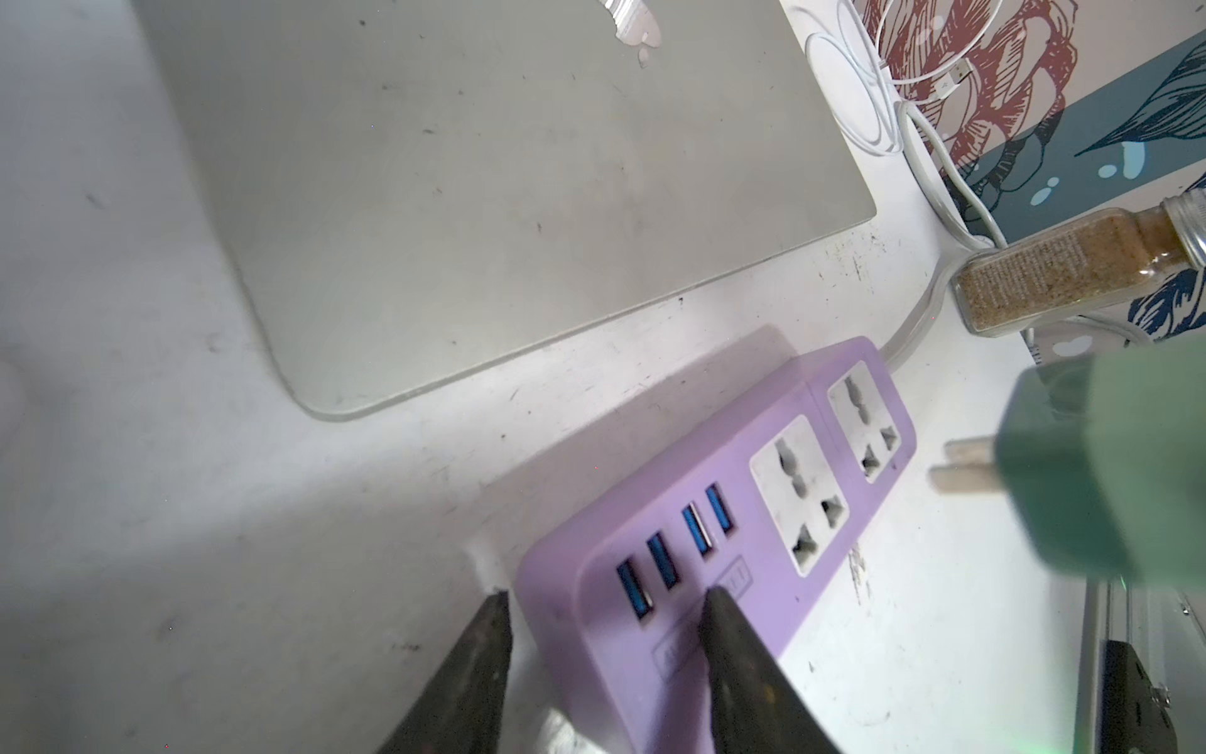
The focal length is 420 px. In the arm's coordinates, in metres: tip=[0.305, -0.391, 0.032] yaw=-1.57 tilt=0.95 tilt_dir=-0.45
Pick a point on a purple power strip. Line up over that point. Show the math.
Purple power strip: pixel (622, 653)
Going straight down, the gripper lands at: (600, 608)
Gap right in the picture ≈ -0.001 m
Gap up in the picture ≈ -0.007 m
Picture right, in the arm's axes = (cos(yaw), sin(yaw)) = (cos(-1.57), sin(-1.57)) = (0.001, -1.000)
Picture up, in the arm's axes = (-sin(yaw), cos(yaw)) = (1.000, 0.001)
Move = gap right × picture right + gap up × picture up = -0.001 × (0.001, -1.000) + (-0.007) × (1.000, 0.001) = (-0.007, 0.001) m
New position = tip + move = (0.305, -0.391) + (-0.007, 0.001) = (0.298, -0.390) m
Distance to move = √((-0.007)² + 0.001²) = 0.007 m
Already lined up (within 0.02 m)? 0.007 < 0.02, so yes
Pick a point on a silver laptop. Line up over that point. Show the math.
Silver laptop: pixel (475, 176)
Going straight down, the gripper lands at: (600, 608)
Gap right in the picture ≈ -0.037 m
Gap up in the picture ≈ 0.101 m
Picture right, in the arm's axes = (cos(yaw), sin(yaw)) = (cos(-1.57), sin(-1.57)) = (0.001, -1.000)
Picture up, in the arm's axes = (-sin(yaw), cos(yaw)) = (1.000, 0.001)
Move = gap right × picture right + gap up × picture up = -0.037 × (0.001, -1.000) + 0.101 × (1.000, 0.001) = (0.101, 0.037) m
New position = tip + move = (0.305, -0.391) + (0.101, 0.037) = (0.406, -0.354) m
Distance to move = √(0.101² + 0.037²) = 0.108 m
Already lined up (within 0.02 m)? 0.108 ≥ 0.02, so no
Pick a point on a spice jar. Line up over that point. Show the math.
Spice jar: pixel (1065, 278)
Going straight down, the gripper lands at: (600, 608)
Gap right in the picture ≈ 0.322 m
Gap up in the picture ≈ 0.156 m
Picture right, in the arm's axes = (cos(yaw), sin(yaw)) = (cos(-1.57), sin(-1.57)) = (0.001, -1.000)
Picture up, in the arm's axes = (-sin(yaw), cos(yaw)) = (1.000, 0.001)
Move = gap right × picture right + gap up × picture up = 0.322 × (0.001, -1.000) + 0.156 × (1.000, 0.001) = (0.156, -0.322) m
New position = tip + move = (0.305, -0.391) + (0.156, -0.322) = (0.461, -0.713) m
Distance to move = √(0.156² + (-0.322)²) = 0.358 m
Already lined up (within 0.02 m)? 0.358 ≥ 0.02, so no
